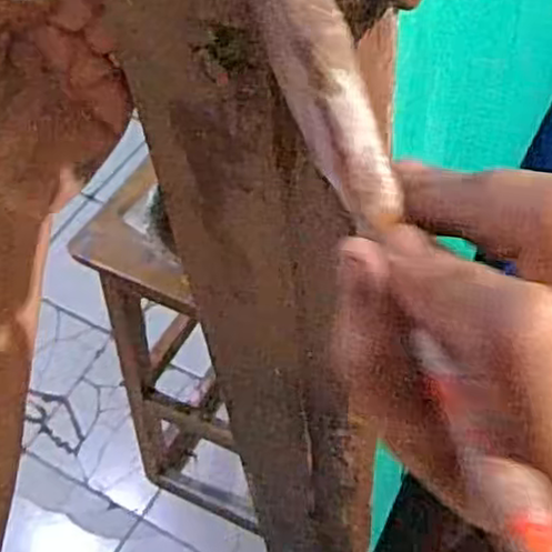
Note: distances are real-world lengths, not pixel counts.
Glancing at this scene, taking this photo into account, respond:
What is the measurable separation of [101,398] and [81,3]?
1469 mm

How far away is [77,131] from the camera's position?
0.363 meters

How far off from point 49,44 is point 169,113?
0.063 m

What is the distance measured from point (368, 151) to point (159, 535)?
4.956 ft

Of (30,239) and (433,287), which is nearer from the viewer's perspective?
(433,287)

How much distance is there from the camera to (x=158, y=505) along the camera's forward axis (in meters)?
1.588

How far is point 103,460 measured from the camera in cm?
164.2

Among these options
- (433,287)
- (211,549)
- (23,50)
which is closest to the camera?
(433,287)

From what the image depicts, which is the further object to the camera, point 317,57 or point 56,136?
point 56,136

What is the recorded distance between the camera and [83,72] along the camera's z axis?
1.180 feet

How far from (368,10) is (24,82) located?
0.168 metres

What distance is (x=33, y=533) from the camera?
61.55 inches

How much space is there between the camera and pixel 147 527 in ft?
5.171

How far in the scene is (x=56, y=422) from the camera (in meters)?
1.709

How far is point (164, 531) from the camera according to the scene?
1564mm

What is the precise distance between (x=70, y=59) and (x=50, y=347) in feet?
4.943

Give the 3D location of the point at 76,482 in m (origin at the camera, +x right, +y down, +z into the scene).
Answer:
(-0.412, 0.425, 1.604)

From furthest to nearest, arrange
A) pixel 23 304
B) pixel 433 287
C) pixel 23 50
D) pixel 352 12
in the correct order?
pixel 23 304 > pixel 23 50 > pixel 352 12 > pixel 433 287

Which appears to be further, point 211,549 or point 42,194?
point 211,549

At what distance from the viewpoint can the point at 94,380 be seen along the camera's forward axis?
1.762 metres

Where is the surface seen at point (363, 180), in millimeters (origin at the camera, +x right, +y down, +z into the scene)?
(22, -24, 190)

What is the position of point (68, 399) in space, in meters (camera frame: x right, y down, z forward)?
(-0.467, 0.276, 1.744)

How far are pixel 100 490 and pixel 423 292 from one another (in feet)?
5.074
